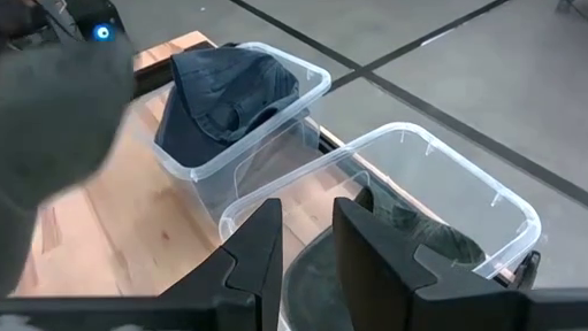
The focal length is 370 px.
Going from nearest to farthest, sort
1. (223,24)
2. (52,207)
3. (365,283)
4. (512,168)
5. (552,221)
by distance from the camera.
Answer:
(365,283), (52,207), (552,221), (512,168), (223,24)

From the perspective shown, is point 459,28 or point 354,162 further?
point 459,28

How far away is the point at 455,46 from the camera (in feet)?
7.948

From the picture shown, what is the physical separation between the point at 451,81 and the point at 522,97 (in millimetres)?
369

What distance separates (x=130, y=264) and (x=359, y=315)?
0.496 m

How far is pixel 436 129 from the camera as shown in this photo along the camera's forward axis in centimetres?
190.2

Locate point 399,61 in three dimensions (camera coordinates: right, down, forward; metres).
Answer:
(0.668, -0.659, 2.378)

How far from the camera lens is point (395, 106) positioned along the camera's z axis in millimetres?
2061

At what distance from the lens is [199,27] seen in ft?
9.630

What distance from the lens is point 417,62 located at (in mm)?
2346

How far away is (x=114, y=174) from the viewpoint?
0.631m

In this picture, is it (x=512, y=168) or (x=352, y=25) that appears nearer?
(x=512, y=168)

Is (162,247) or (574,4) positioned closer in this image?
(162,247)

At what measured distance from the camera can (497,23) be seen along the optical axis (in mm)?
2567

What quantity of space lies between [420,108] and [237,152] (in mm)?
1774

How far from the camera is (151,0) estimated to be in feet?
11.144

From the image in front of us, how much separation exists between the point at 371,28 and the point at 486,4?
90.4 centimetres

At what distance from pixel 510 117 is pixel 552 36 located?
92.7 cm

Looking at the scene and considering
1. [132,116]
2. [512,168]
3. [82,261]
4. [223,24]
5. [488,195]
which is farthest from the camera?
[223,24]

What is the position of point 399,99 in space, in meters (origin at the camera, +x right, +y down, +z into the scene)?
(0.587, -0.369, 2.100)

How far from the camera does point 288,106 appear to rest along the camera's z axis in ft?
1.577

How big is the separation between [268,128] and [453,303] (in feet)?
1.362

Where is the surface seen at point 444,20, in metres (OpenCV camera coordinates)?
(1.068, -1.033, 2.661)
